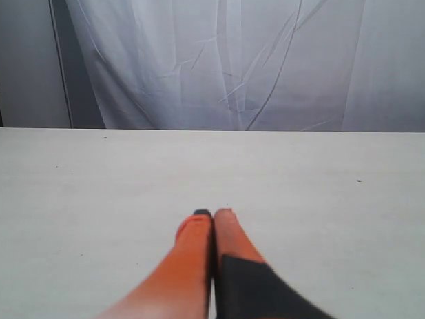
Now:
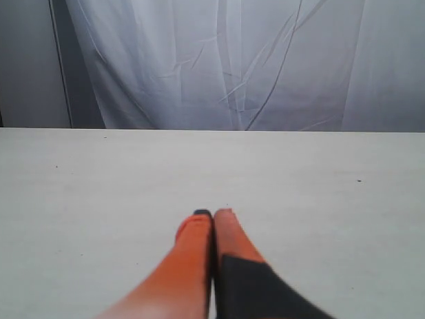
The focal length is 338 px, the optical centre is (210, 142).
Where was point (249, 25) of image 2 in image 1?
[249, 26]
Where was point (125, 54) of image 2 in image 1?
[124, 54]
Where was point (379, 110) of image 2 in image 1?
[379, 111]
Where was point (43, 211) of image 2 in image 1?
[42, 211]
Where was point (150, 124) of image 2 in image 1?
[150, 124]
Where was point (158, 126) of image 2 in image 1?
[158, 126]
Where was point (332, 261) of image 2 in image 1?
[332, 261]
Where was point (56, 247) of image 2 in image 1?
[54, 247]
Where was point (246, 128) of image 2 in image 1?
[246, 128]
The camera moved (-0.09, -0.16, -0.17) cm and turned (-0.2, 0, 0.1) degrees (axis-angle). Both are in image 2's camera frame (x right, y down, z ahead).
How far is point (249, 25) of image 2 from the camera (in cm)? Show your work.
In image 1: (249, 26)
Lens distortion: small
Corrected for the turn = (249, 26) rotated by (0.2, 0, -0.1) degrees = (249, 25)
Shift in x = 249 − 249 = 0 px, too small to triangulate
Depth ≈ 75.8 cm
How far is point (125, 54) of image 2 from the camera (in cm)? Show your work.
In image 1: (124, 54)
Lens distortion: small
Corrected for the turn = (124, 54) rotated by (0.2, 0, -0.1) degrees = (124, 53)
Shift in x = 124 − 125 = -1 px, too small to triangulate
Depth ≈ 83.6 cm
